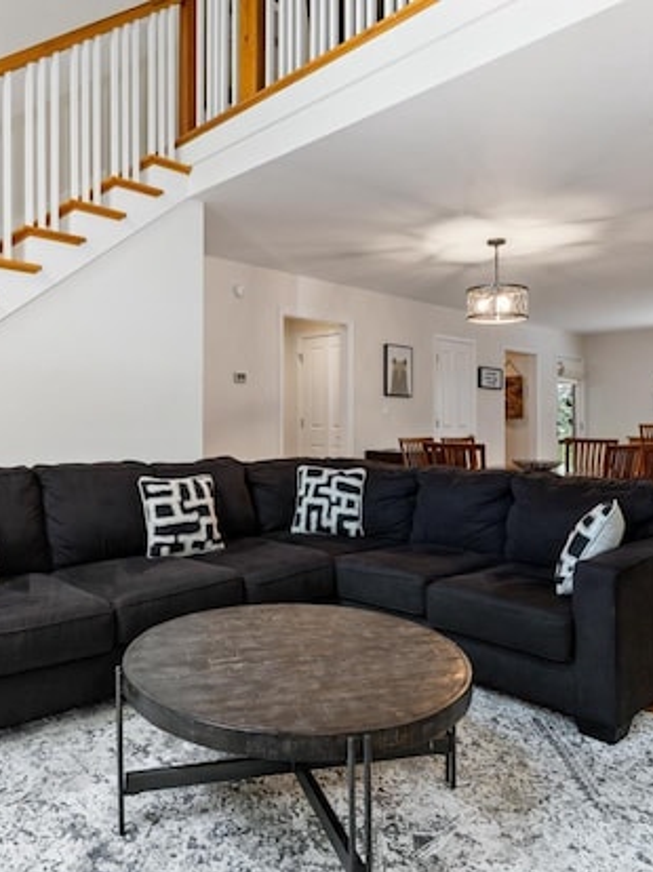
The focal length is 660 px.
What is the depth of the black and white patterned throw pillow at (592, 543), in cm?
254.1
